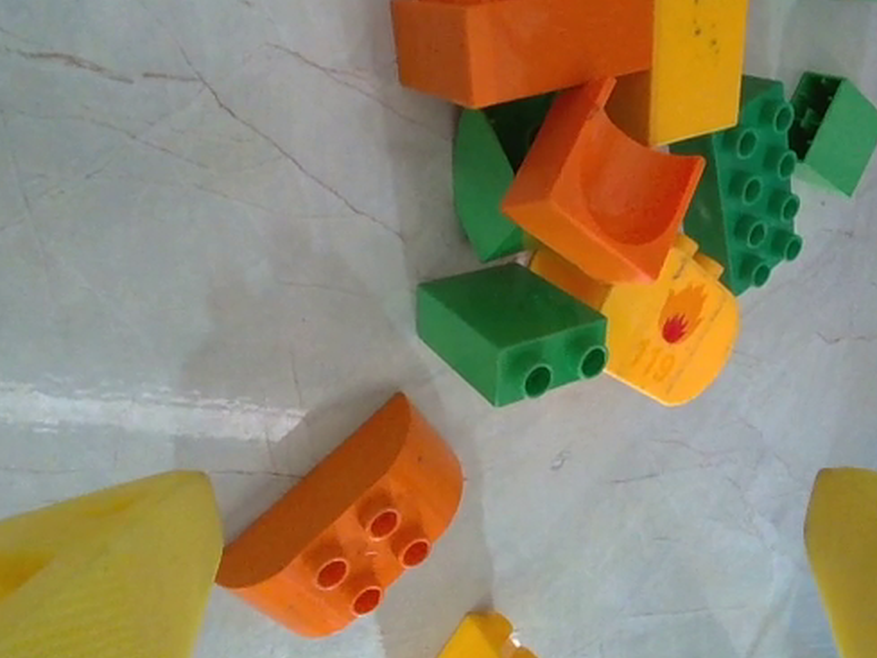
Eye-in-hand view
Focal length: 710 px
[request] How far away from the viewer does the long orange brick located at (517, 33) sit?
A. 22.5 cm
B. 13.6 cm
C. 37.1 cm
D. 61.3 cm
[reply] B. 13.6 cm
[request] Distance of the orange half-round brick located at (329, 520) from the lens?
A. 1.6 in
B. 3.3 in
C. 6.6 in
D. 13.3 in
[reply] C. 6.6 in
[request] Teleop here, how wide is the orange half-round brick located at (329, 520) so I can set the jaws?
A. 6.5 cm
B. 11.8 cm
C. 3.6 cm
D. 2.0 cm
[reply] C. 3.6 cm
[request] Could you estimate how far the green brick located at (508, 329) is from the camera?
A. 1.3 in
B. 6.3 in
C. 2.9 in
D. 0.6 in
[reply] B. 6.3 in
